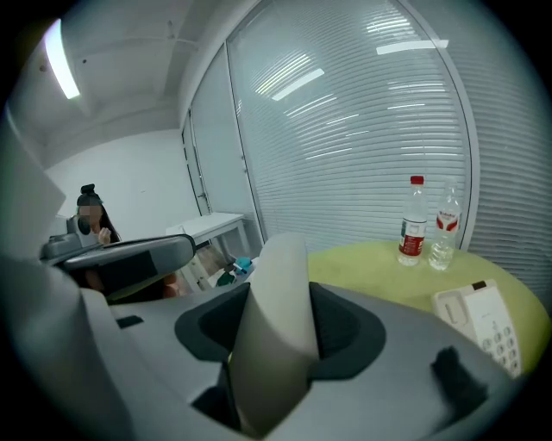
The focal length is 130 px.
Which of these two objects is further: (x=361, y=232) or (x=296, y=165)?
(x=296, y=165)

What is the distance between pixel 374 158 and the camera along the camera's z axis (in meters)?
0.37

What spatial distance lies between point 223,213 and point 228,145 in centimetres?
71.7

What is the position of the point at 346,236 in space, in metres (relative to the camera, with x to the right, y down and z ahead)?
(0.319, 0.077, 0.559)

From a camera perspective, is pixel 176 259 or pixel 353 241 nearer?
pixel 176 259

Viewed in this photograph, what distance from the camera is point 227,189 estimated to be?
1.19m

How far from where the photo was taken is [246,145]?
815 millimetres

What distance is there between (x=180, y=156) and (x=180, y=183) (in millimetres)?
554

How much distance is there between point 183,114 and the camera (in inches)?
62.56

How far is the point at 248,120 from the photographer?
28.20 inches

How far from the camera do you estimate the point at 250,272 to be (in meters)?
0.77

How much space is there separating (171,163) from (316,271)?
9.961ft

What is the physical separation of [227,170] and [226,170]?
0.61 inches

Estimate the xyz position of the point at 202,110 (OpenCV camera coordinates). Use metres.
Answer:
(-0.860, -1.255, 1.106)

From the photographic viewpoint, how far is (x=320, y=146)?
1.644 ft

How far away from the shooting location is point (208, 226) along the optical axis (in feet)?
3.01

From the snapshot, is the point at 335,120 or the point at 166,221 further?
the point at 166,221
